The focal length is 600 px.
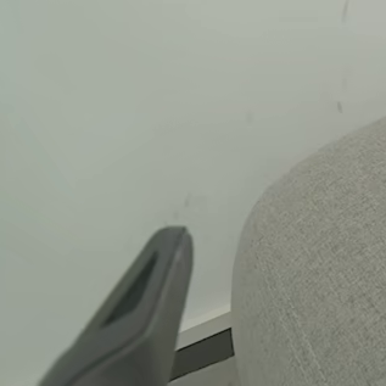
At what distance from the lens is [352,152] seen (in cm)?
33.8

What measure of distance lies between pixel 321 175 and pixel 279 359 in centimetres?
11.5

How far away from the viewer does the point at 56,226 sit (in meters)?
0.623

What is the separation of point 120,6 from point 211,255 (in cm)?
26.6

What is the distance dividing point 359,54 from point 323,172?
0.287 metres

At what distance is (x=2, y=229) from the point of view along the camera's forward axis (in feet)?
2.028

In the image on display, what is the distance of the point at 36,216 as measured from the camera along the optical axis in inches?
24.27

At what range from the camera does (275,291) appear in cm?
29.5

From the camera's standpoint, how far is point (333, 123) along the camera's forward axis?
1.987 ft

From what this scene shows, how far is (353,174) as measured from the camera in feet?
1.034

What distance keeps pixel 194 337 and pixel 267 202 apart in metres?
0.360

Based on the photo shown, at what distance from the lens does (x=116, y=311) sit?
9.1 centimetres

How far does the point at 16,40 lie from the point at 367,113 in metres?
0.334

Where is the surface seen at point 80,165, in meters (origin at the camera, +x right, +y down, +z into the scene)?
(-0.103, -0.027, 0.598)

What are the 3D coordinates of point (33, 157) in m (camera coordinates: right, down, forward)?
(-0.143, -0.032, 0.590)

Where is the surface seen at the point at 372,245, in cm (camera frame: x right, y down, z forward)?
(8.0, 2.4, 26.0)

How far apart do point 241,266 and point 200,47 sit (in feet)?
0.907

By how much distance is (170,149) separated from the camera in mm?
602
